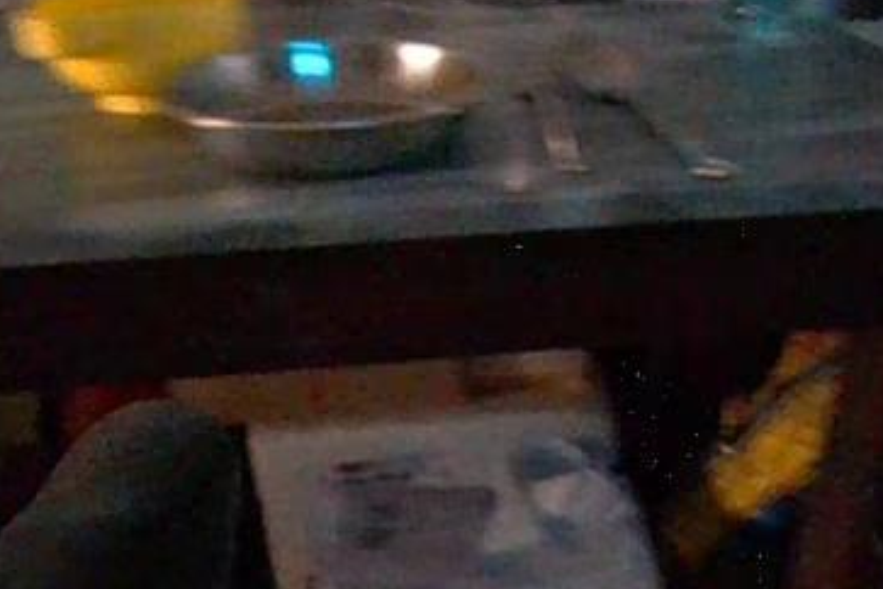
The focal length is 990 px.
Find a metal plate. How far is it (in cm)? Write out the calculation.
Pixel: (249, 96)
Opposite edges: (169, 108), (465, 108)
Apparent size = 465 - 169 = 296 px
Actual size ~ 14.0 cm
Distance from the camera = focal length * actual size / apparent size = 990 * 14.0 / 296 = 46.8 cm
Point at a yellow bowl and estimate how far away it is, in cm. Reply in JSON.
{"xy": [103, 49], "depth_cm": 48.1}
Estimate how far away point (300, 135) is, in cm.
41.3
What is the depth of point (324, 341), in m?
0.451
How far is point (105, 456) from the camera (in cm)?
8.5
